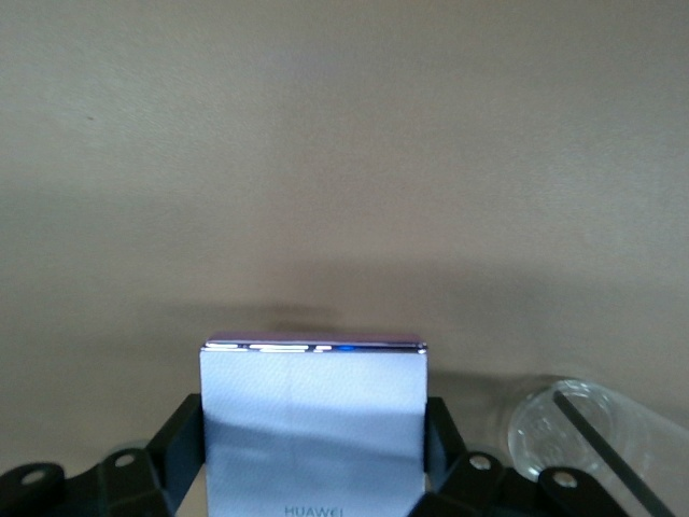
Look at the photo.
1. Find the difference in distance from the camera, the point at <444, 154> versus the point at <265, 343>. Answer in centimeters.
About 5.5 centimetres.
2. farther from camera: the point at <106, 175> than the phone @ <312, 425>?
Yes.
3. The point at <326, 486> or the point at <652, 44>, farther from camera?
The point at <652, 44>.
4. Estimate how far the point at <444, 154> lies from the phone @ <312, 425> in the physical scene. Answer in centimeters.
About 12.9 centimetres.
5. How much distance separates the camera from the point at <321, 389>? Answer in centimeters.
About 13.4 centimetres.
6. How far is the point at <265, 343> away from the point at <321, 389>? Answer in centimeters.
About 2.3 centimetres.
